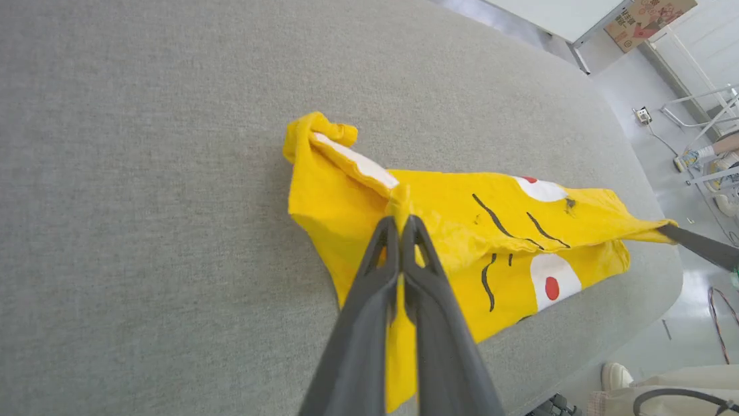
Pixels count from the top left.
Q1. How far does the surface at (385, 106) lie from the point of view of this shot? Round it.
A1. About 29 centimetres

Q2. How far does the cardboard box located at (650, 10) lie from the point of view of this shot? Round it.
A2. About 209 centimetres

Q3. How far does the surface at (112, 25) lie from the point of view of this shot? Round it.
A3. About 21 centimetres

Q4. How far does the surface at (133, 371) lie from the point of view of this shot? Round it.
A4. About 16 centimetres

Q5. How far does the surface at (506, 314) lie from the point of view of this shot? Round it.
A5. About 27 centimetres

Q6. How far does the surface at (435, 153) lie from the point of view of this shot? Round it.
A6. About 30 centimetres

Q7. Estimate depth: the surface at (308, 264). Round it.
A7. About 22 centimetres

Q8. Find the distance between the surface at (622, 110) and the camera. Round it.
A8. About 186 centimetres

